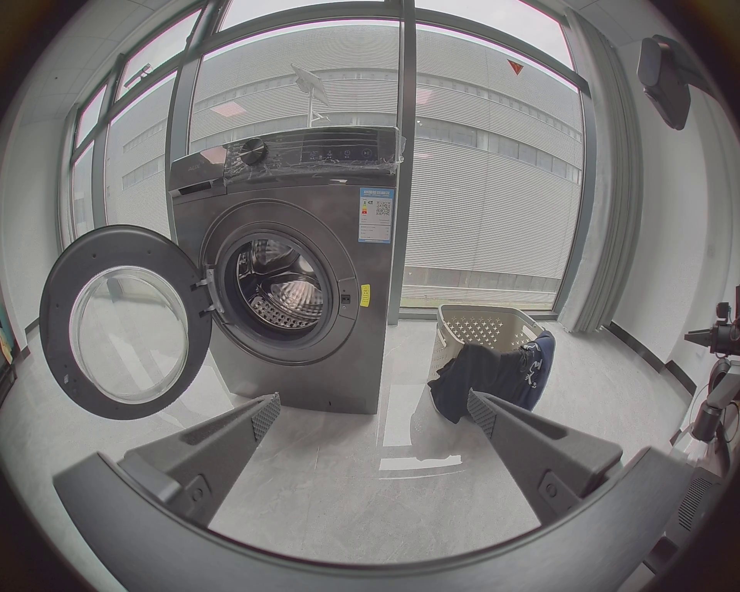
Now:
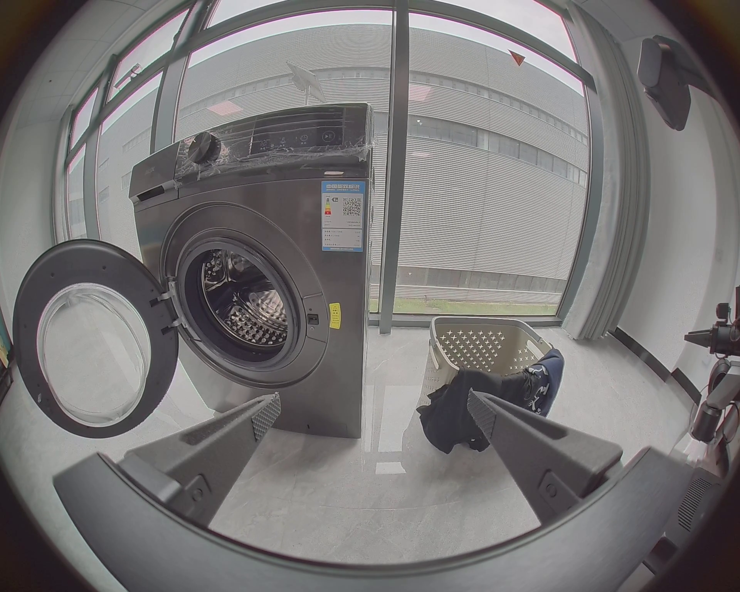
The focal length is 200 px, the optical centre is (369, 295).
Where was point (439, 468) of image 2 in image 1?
[448, 440]
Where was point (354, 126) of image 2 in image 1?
[386, 146]
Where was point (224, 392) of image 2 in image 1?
[248, 375]
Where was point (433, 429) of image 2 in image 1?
[443, 401]
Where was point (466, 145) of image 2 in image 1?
[466, 146]
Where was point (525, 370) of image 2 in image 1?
[521, 347]
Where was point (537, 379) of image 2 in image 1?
[531, 354]
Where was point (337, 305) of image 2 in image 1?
[367, 286]
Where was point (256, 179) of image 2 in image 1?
[305, 183]
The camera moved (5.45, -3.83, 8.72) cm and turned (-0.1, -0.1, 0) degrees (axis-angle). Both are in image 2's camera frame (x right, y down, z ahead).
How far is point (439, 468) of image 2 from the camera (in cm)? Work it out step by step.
In image 1: (448, 440)
Lens distortion: too large to triangulate
Depth ≈ 46.9 cm
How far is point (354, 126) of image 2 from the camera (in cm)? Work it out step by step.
In image 1: (386, 146)
Lens distortion: too large to triangulate
Depth ≈ 23.4 cm
